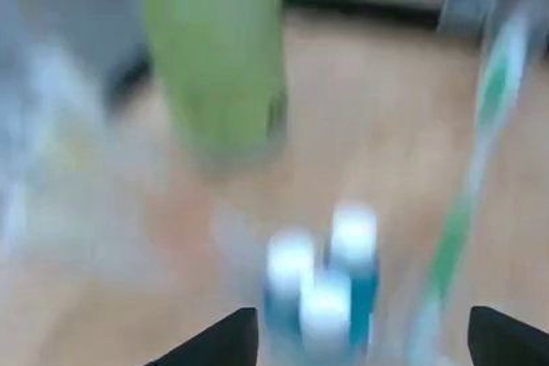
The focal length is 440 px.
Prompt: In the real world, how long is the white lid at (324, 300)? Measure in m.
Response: close to 0.039 m

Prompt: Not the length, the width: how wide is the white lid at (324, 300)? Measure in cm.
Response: Roughly 2.1 cm.

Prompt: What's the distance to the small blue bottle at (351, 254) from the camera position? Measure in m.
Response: About 0.204 m.

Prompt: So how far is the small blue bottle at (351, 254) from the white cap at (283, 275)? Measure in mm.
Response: Approximately 34 mm.

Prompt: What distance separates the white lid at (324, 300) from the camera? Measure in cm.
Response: Around 18.6 cm.

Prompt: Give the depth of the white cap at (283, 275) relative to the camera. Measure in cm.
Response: Roughly 19.6 cm from the viewpoint.

